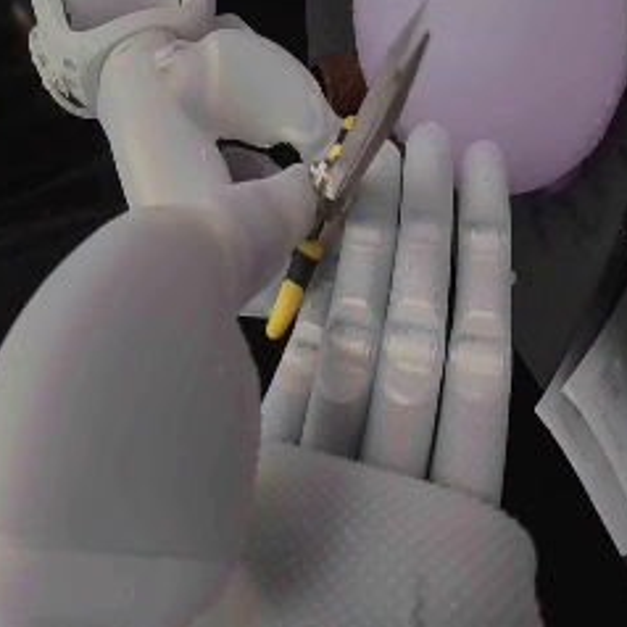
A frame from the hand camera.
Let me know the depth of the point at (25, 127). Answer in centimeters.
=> Approximately 90.6 cm
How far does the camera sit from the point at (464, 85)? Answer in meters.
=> Approximately 0.144 m
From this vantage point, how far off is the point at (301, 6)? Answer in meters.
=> Approximately 1.061 m
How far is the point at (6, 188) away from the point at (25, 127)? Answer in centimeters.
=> Approximately 24.3 cm
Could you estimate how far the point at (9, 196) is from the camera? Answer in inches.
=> Approximately 39.8 in
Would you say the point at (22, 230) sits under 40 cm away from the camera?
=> No
